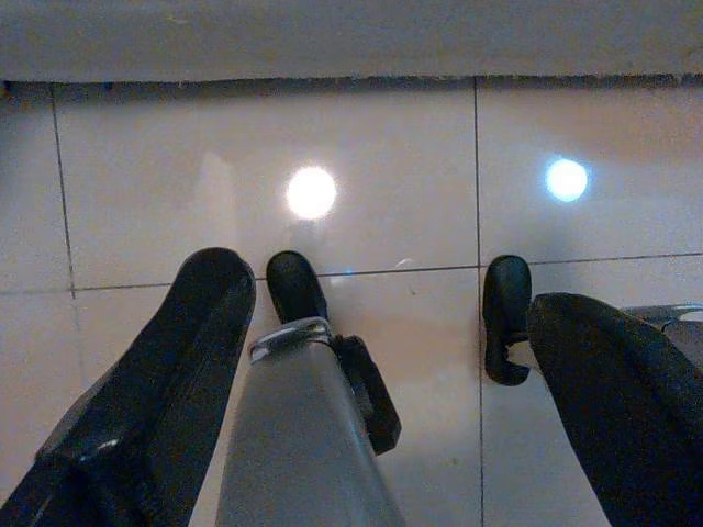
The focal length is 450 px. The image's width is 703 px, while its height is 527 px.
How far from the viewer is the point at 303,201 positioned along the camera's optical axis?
62.0cm

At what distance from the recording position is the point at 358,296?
2.110ft

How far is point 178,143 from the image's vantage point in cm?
59.8

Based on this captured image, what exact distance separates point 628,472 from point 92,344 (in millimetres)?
686

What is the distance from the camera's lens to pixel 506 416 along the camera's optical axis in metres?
0.68

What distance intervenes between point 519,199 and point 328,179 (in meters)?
0.27

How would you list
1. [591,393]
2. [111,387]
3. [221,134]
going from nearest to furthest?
[111,387] < [591,393] < [221,134]

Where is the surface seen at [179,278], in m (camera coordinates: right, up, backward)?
(-0.035, -0.003, -0.089)

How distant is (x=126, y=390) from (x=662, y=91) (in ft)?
2.63

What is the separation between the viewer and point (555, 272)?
662 millimetres

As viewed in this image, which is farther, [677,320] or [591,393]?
[677,320]

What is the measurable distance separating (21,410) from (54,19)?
52.2 cm

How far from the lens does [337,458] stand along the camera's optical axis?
0.16m

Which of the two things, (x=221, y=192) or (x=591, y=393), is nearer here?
(x=591, y=393)

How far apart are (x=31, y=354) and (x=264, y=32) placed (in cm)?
53.1

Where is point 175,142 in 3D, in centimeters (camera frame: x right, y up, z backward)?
(-23.9, 16.4, -59.7)

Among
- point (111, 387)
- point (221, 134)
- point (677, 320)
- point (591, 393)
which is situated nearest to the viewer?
point (111, 387)

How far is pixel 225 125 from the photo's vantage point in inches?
23.57

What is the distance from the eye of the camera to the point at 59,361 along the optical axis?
2.025 ft

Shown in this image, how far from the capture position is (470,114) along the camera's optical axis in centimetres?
62.5

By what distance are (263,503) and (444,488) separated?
62.4 centimetres

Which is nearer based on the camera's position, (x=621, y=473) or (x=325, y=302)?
(x=621, y=473)

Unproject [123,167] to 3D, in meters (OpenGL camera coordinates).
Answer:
(-0.308, 0.130, -0.596)
